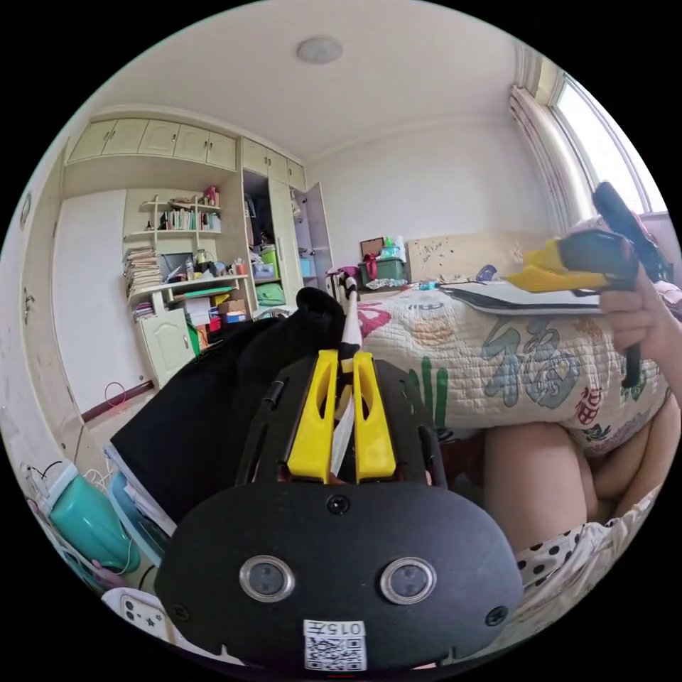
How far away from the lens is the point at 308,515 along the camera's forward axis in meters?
0.044

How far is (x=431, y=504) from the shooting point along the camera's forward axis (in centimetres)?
4.4

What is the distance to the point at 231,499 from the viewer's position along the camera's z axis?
45mm

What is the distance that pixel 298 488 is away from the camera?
0.051 m

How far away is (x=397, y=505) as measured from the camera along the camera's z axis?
0.046 metres

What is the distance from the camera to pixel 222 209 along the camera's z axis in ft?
9.683
